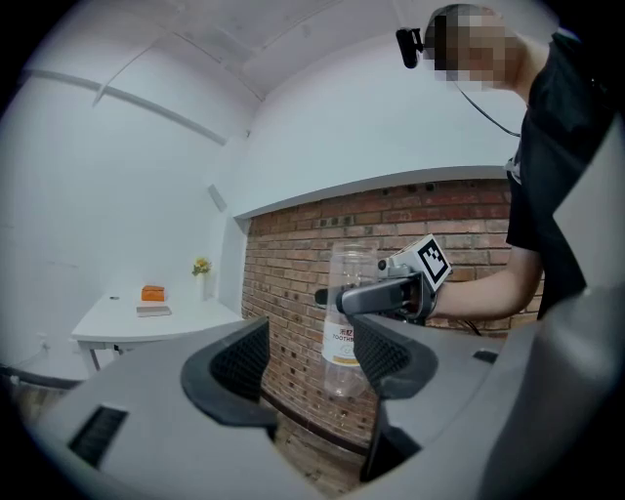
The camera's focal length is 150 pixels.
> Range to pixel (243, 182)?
Estimated at 105.8 cm.
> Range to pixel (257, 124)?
Estimated at 118.2 cm.
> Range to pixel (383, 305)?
Estimated at 14.1 cm.
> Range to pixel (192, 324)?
Estimated at 53.2 cm.
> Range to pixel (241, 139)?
Estimated at 108.8 cm.
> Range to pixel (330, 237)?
Estimated at 72.9 cm.
